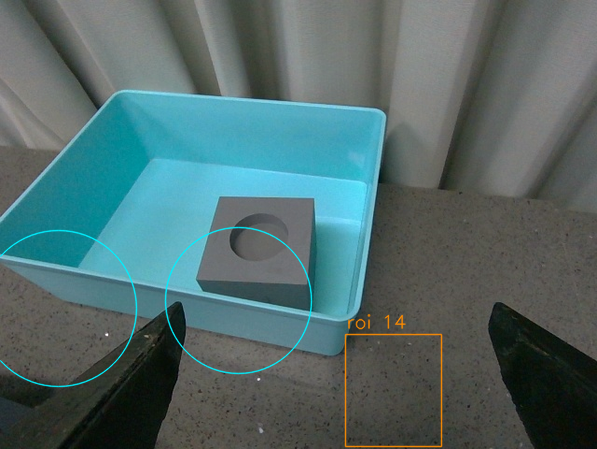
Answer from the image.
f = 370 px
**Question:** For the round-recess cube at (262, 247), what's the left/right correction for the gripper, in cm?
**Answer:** Left by 3.9 cm

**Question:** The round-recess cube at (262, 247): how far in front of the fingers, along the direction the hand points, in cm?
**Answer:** 19.0 cm

